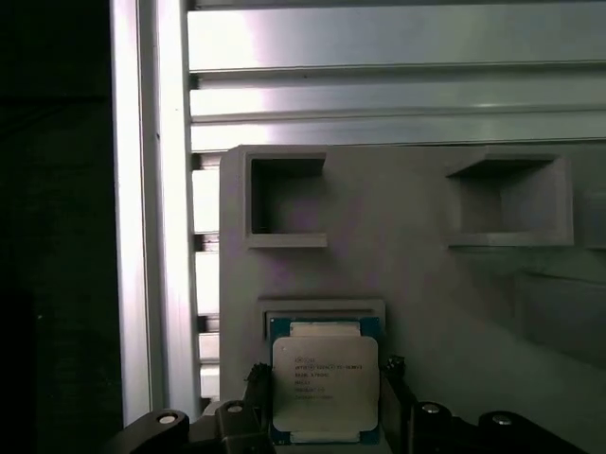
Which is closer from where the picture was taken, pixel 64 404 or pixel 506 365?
pixel 506 365

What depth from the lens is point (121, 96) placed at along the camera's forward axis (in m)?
0.182

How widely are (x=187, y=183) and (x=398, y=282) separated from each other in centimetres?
11.2

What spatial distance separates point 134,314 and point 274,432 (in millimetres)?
87

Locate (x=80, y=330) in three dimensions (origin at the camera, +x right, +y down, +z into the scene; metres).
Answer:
(-0.598, 0.266, 1.002)

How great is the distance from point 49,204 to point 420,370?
3.680 ft

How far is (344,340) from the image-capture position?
6.00 inches

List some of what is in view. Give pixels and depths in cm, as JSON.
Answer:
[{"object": "grey fixture", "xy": [417, 285], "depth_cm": 17.9}, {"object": "cpu", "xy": [324, 383], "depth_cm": 15.1}]

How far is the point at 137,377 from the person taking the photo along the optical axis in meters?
0.181

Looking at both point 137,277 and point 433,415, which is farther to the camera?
point 137,277

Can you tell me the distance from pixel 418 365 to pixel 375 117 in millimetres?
122

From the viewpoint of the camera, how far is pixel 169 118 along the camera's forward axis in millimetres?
184

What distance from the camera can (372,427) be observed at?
0.150 m

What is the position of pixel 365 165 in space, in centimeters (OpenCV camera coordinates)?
(3.0, -3.2, 18.0)

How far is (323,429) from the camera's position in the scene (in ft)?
0.495

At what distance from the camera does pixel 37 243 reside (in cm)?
100.7

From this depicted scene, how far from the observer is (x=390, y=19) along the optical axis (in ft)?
0.613

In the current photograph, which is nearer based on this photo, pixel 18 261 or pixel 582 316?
pixel 582 316
